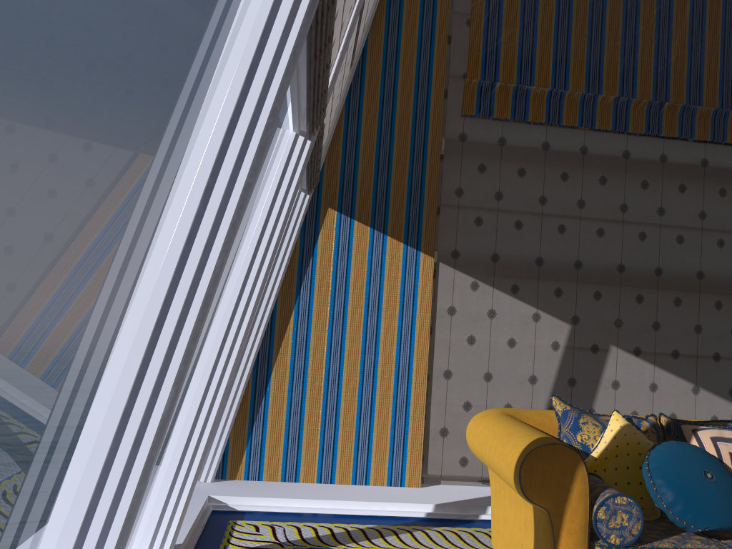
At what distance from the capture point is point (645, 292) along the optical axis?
4.95 metres

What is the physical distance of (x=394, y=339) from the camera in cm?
467

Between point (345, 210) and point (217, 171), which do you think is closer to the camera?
point (217, 171)

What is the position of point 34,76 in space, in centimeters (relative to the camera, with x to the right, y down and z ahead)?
(-1147, -682, 2107)

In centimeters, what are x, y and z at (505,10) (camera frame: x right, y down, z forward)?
(95, -204, 478)

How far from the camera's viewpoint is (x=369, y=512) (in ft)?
13.6

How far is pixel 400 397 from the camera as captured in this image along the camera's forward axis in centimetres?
465

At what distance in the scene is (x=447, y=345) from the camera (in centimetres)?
474

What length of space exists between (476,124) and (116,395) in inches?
154

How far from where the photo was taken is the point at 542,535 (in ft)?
8.80

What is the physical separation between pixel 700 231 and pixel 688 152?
25.0 inches

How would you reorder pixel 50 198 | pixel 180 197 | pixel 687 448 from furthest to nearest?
1. pixel 50 198
2. pixel 180 197
3. pixel 687 448

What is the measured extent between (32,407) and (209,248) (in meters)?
21.3

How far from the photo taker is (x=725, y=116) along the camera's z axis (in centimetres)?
502

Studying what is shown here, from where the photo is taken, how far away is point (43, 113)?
69.3 ft

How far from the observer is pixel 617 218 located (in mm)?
4957

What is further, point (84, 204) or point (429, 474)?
point (84, 204)

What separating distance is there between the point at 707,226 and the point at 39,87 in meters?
22.1

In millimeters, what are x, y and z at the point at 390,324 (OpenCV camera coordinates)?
(81, 322, 4672)

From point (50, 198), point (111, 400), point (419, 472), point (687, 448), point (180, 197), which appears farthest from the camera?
point (50, 198)

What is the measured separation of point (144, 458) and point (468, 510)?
3.15 meters

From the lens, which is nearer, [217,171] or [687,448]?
[217,171]

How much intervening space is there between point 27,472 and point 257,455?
60.2 feet
